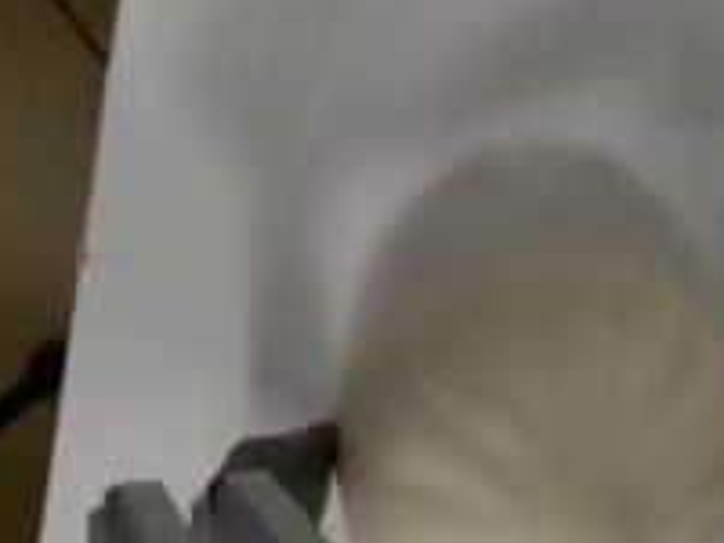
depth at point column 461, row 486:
8.9 inches
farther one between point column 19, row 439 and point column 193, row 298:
Point column 19, row 439
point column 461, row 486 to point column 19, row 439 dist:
37.3 inches
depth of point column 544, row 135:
9.2 inches
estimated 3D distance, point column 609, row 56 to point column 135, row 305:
4.5 inches
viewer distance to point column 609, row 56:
9.0 inches
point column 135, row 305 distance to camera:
10.4 inches
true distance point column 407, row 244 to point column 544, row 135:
1.4 inches
